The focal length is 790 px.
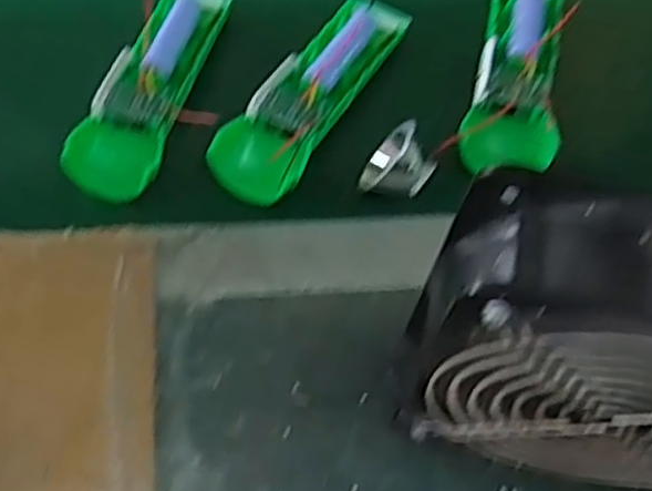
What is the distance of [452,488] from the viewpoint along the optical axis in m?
0.360

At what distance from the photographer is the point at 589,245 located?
0.873 feet

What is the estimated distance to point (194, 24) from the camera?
1.507 feet

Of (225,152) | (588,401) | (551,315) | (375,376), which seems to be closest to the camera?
(551,315)

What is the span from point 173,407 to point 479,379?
5.68 inches

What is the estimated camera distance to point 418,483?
0.360 metres

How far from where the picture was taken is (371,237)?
0.425 m

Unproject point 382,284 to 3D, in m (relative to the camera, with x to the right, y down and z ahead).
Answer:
(0.028, 0.020, 0.406)

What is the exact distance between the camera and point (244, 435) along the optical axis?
1.191ft

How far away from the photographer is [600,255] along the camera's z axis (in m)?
0.263

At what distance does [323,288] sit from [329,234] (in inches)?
1.40

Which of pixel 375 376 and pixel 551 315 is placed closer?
pixel 551 315

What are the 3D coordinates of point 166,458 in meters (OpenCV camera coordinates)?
(-0.072, 0.097, 0.351)

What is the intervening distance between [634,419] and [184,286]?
0.208 metres

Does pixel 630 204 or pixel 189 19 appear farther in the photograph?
pixel 189 19

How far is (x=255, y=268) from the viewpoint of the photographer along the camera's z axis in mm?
405

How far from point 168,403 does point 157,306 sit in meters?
0.049

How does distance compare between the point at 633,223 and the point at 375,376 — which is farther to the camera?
the point at 375,376

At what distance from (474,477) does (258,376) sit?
0.358 feet

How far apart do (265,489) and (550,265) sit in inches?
6.62

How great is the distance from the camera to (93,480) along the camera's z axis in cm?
33.9

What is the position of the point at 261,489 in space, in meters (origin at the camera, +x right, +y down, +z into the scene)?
(-0.029, 0.110, 0.352)

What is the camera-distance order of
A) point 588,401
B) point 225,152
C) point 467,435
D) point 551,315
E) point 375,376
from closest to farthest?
point 551,315 → point 588,401 → point 467,435 → point 375,376 → point 225,152
